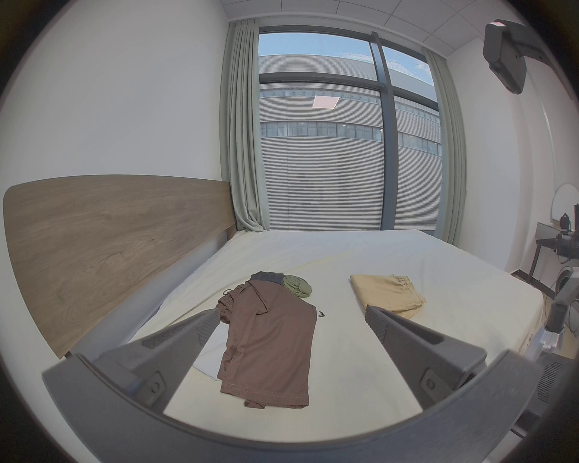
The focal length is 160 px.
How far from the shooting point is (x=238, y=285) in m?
0.610

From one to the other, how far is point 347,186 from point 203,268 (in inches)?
57.95

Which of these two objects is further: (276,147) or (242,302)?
(276,147)

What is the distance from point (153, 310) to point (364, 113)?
2.248m

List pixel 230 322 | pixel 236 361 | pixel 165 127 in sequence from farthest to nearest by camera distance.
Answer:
pixel 165 127, pixel 230 322, pixel 236 361

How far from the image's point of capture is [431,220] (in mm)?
1502

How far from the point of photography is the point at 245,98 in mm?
1101

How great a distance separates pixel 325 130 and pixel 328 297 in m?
1.535

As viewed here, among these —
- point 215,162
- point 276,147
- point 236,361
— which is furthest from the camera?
point 276,147

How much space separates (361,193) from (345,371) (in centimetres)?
160.9

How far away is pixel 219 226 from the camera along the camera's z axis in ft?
3.591

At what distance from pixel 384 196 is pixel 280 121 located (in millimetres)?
1353

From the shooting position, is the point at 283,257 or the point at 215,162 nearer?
the point at 283,257

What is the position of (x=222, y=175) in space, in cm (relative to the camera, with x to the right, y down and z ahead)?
(-58.7, -50.0, 127.5)

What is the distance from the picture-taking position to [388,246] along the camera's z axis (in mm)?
1020

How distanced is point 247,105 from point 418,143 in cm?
184.0

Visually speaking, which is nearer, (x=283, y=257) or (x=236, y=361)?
(x=236, y=361)

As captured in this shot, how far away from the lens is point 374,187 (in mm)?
1539

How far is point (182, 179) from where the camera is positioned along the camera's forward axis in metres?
0.693

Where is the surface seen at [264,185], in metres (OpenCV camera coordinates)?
(-0.222, -0.423, 1.371)

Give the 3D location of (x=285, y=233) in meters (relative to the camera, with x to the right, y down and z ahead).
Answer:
(-0.035, 0.011, 1.400)

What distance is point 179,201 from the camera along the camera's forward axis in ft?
2.195

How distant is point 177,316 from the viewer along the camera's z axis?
16.17 inches
